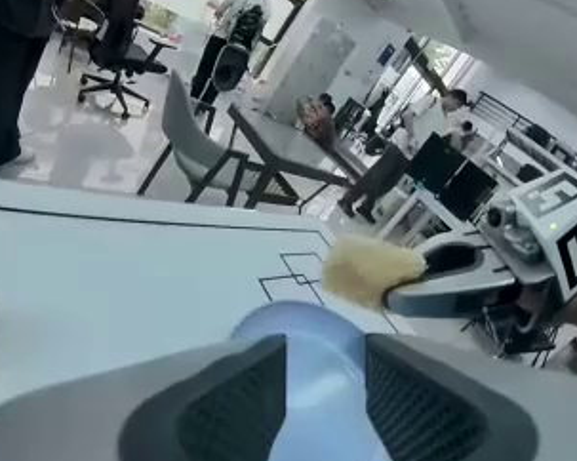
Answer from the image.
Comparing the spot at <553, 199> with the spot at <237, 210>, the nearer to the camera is the spot at <553, 199>.
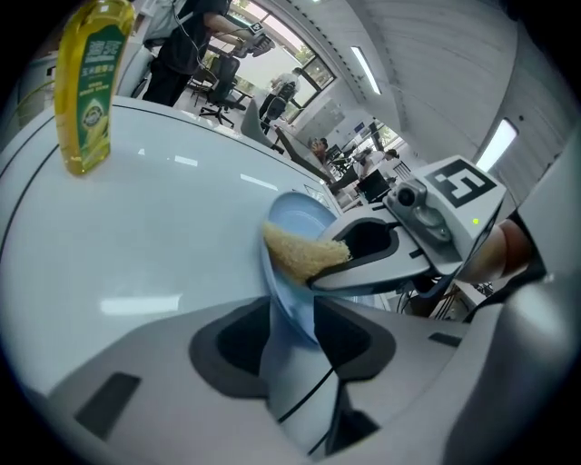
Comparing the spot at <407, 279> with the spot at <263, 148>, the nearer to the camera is the spot at <407, 279>.
